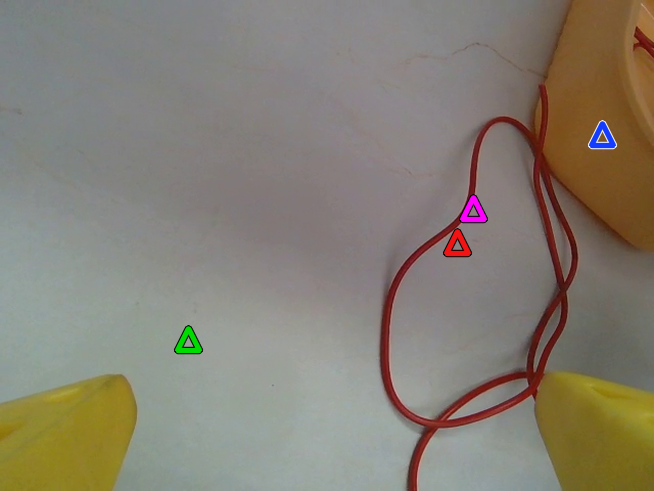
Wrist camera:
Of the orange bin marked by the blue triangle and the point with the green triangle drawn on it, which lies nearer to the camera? the point with the green triangle drawn on it
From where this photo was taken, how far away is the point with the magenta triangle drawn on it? 0.22 m
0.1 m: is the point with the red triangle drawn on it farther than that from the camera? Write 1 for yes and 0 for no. 1
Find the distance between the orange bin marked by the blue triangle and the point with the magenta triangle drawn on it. 0.07 m
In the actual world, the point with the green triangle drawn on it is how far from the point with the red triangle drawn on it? 0.14 m
